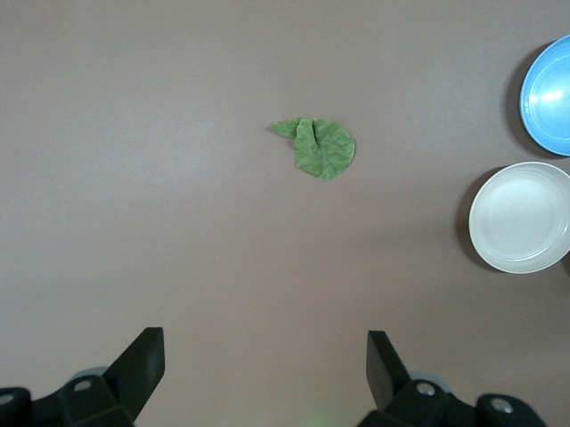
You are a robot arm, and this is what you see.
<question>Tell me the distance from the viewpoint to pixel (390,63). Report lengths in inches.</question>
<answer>It's roughly 23.0in from the lens.</answer>
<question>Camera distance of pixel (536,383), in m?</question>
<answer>The camera is 0.673m from pixel (536,383).</answer>
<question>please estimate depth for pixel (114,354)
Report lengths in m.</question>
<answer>The depth is 0.681m.</answer>
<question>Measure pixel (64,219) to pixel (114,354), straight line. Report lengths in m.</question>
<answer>My estimate is 0.282m.</answer>
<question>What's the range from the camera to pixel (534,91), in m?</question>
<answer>0.576m or so.</answer>
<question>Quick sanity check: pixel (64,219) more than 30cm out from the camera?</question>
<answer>yes</answer>
